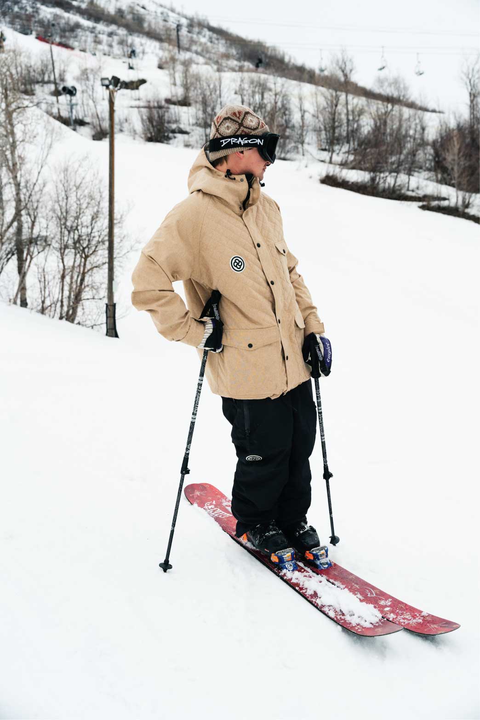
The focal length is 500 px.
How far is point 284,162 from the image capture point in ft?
108

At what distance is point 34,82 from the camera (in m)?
41.6

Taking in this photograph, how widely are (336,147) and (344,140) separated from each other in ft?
3.11

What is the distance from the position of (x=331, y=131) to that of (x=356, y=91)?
895cm

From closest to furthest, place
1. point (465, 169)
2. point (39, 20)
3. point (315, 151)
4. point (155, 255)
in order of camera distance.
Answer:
1. point (155, 255)
2. point (465, 169)
3. point (315, 151)
4. point (39, 20)

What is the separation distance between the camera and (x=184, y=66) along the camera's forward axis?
44.5 metres

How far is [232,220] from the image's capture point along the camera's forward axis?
2201 mm

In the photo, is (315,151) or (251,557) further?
(315,151)

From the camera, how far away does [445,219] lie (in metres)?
26.0

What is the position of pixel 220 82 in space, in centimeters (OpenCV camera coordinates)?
(-162, -2354, 4266)

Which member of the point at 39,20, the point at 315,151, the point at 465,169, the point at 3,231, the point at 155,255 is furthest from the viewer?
the point at 39,20

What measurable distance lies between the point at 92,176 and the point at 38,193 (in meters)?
6.13

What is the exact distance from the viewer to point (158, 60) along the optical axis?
53812 millimetres

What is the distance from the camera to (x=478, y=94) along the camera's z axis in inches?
1473

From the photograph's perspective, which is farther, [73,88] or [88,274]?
[73,88]

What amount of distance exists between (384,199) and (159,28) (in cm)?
6366

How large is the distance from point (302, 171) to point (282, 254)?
31.2m

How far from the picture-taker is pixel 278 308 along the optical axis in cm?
225

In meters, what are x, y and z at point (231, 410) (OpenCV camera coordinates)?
(-0.04, 0.24, 2.37)

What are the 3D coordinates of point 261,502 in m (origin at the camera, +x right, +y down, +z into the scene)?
(0.10, 0.66, 2.33)

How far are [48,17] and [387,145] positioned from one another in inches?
2154

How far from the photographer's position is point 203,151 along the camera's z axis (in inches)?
90.4

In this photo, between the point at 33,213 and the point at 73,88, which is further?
the point at 73,88
